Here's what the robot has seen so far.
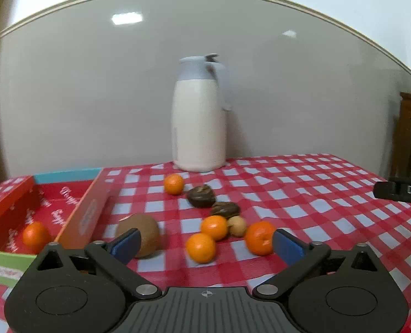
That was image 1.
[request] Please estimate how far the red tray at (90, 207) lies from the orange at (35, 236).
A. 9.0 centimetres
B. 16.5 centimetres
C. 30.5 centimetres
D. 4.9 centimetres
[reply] A.
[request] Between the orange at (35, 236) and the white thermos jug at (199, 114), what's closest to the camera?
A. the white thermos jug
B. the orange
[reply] B.
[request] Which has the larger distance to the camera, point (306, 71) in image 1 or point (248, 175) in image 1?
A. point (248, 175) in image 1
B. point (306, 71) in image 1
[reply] B.
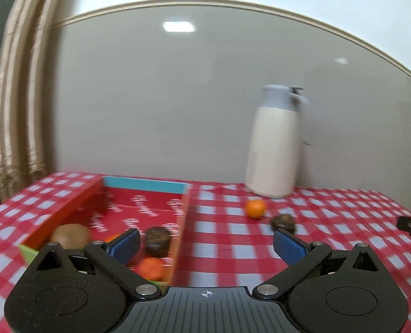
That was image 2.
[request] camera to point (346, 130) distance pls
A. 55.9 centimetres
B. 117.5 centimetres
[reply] A.
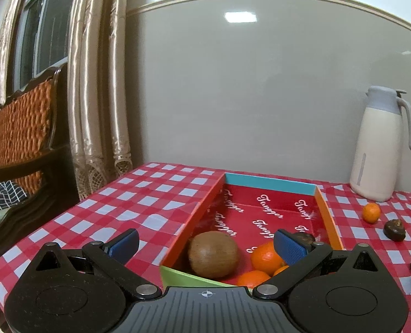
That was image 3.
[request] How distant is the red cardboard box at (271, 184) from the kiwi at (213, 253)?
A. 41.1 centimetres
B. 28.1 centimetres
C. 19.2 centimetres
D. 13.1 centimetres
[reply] C.
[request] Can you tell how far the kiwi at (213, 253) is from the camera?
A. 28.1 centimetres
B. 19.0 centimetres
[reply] B.
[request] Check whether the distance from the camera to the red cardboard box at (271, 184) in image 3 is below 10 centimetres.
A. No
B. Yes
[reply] A.
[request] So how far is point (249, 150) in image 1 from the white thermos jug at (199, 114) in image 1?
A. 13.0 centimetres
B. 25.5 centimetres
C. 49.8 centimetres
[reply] B.
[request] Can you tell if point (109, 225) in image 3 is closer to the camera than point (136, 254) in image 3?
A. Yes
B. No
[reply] B.
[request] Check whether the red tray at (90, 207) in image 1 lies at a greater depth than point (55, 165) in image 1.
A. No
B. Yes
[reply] A.
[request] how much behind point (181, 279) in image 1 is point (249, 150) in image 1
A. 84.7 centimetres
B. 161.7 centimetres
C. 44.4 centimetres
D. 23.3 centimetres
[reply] C.
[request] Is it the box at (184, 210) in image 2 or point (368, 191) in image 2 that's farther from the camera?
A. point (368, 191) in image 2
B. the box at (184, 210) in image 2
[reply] A.
